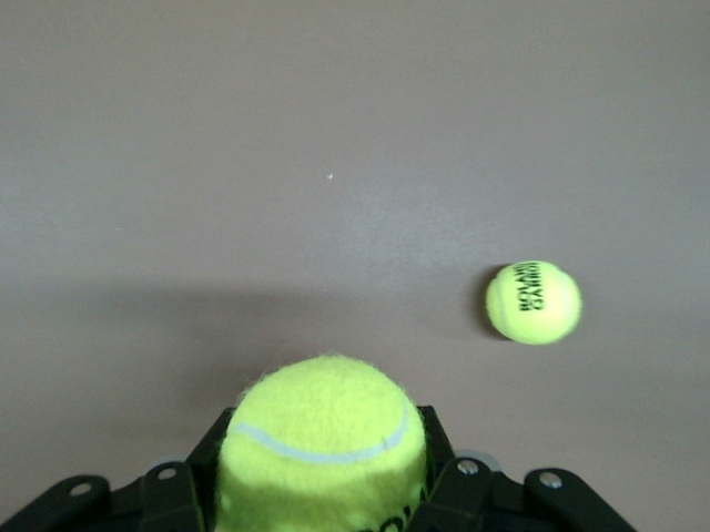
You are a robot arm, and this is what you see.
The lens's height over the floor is 36.4 cm.
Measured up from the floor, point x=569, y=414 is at 0.0 cm.
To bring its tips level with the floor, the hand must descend 20.0 cm.
